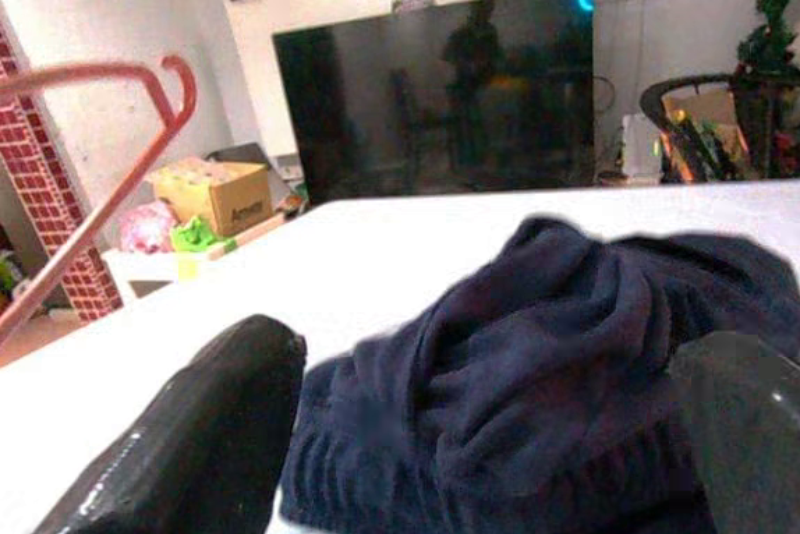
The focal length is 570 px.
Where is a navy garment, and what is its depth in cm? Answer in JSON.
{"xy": [512, 421], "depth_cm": 14.1}
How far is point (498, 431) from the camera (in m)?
0.141
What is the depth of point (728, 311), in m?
0.225
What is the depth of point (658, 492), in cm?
16.4
